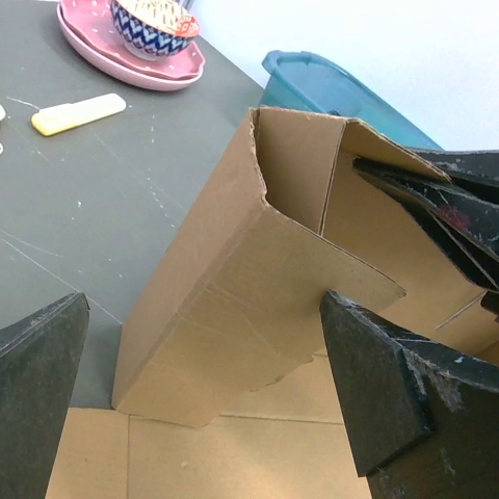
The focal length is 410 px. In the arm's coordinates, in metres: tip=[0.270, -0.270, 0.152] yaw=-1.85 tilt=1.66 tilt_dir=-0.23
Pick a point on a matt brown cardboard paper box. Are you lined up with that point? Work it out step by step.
Matt brown cardboard paper box: at (283, 228)
Going straight down, the gripper lands at: (107, 436)
Gap right in the picture ≈ 0.012 m
Gap up in the picture ≈ 0.008 m
Picture right, in the arm's axes = (cos(yaw), sin(yaw)) = (cos(-1.85), sin(-1.85)) = (-0.276, -0.961)
Picture up, in the arm's axes = (-sin(yaw), cos(yaw)) = (0.961, -0.276)
Move = gap right × picture right + gap up × picture up = 0.012 × (-0.276, -0.961) + 0.008 × (0.961, -0.276) = (0.004, -0.014) m
Target = tip + move = (0.270, -0.270) + (0.004, -0.014) = (0.274, -0.284) m
Length of the move = √(0.004² + (-0.014)²) = 0.015 m
Lined up (within 0.02 m)? 0.015 < 0.02, so yes
